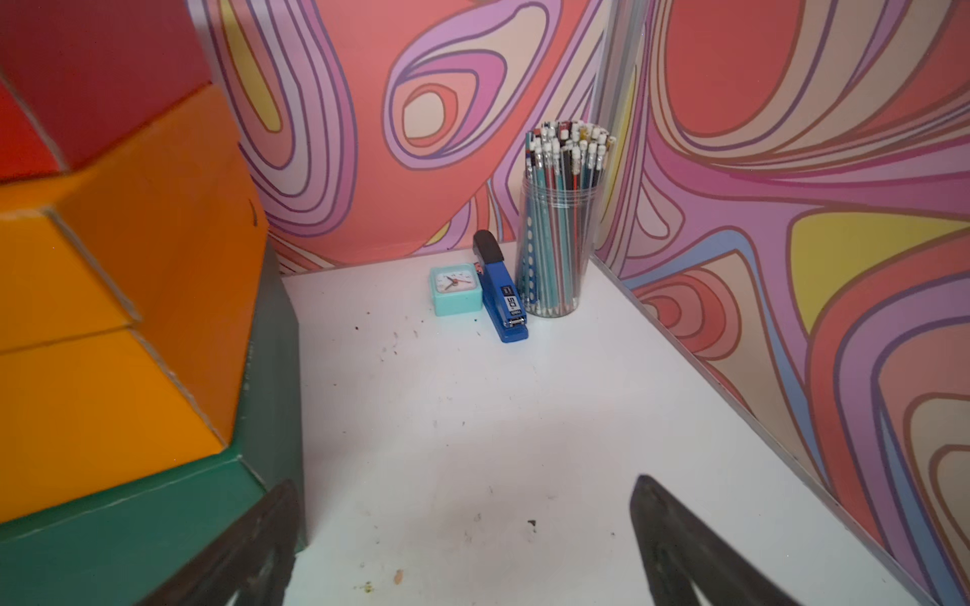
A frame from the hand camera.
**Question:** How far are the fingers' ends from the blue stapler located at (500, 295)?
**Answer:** 0.319 meters

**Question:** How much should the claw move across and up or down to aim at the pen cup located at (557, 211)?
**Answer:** Right by 0.086 meters and up by 0.012 meters

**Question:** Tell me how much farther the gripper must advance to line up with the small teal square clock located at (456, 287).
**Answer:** 0.333 meters

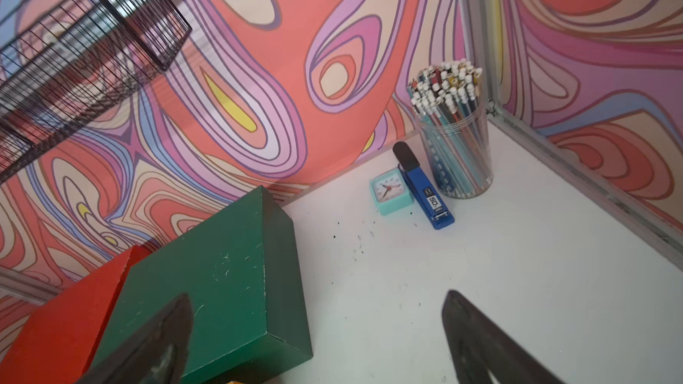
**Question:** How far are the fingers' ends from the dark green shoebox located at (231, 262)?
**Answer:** 0.351 meters

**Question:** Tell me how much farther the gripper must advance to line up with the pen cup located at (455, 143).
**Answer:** 0.256 meters

